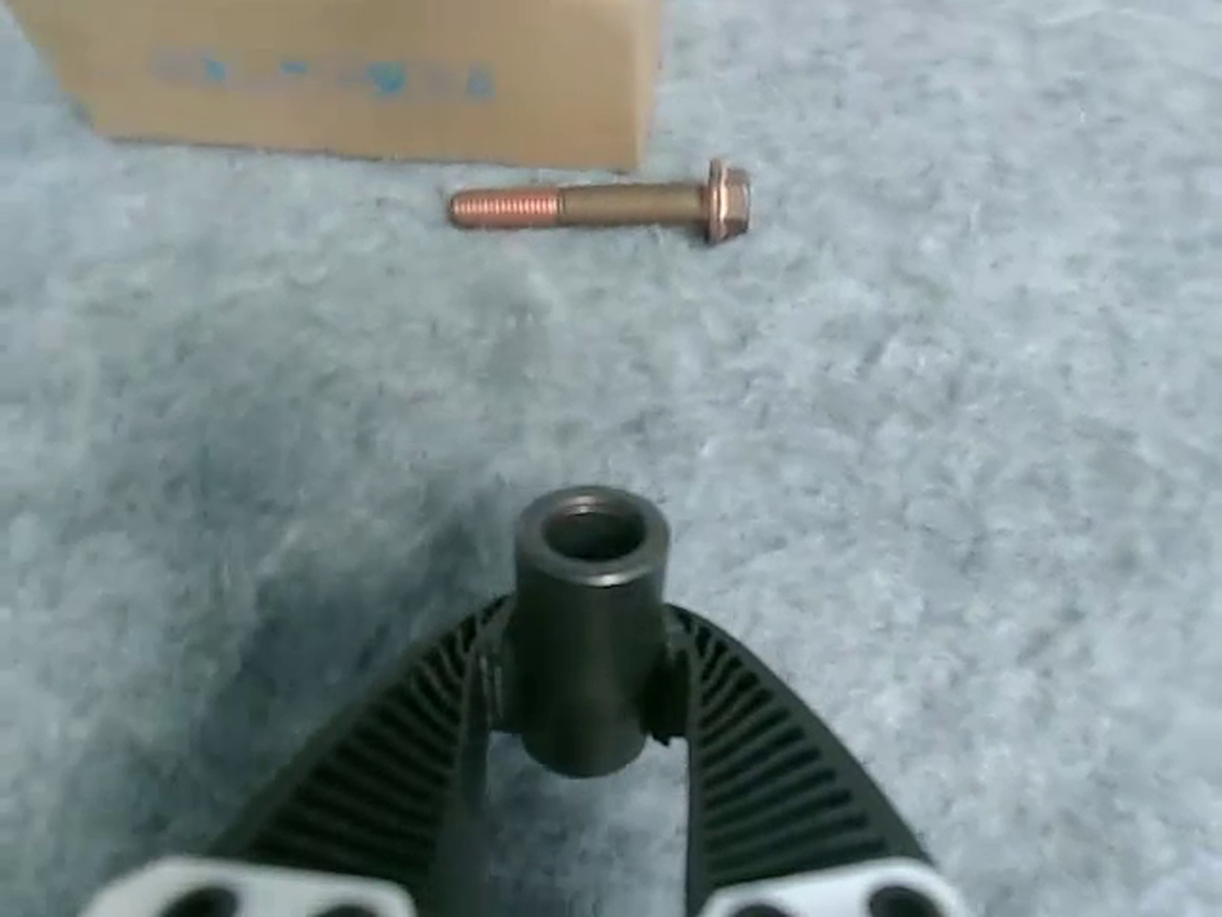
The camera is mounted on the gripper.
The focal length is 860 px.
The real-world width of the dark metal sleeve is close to 0.022 meters.
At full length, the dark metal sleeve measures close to 0.041 meters.
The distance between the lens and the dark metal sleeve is 0.105 meters.
